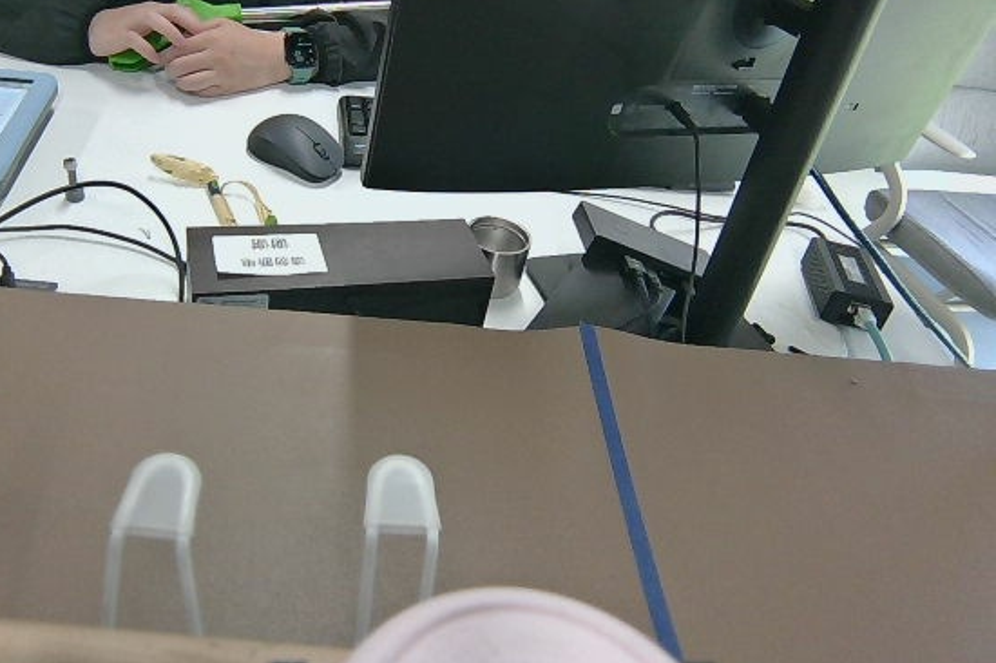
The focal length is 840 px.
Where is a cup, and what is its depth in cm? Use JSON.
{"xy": [502, 240], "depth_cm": 74.0}
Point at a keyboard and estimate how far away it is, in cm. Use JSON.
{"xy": [354, 109], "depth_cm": 94.0}
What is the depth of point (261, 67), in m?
0.965
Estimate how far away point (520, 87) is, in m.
0.565
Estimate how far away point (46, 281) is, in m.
0.638
